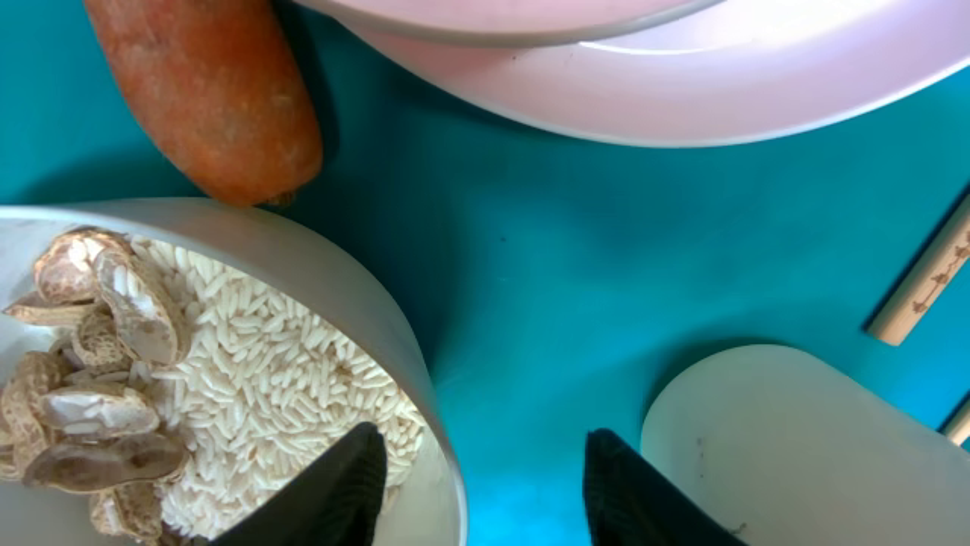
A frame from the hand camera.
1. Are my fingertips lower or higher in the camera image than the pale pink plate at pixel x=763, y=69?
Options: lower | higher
lower
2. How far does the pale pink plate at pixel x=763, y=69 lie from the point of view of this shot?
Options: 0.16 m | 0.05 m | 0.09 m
0.09 m
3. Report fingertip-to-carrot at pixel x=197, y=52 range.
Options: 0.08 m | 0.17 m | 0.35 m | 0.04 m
0.08 m
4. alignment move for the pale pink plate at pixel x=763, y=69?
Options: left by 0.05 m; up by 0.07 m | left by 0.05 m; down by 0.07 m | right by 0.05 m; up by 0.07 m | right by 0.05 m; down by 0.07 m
right by 0.05 m; up by 0.07 m
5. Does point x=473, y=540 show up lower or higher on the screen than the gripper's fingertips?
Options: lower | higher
lower
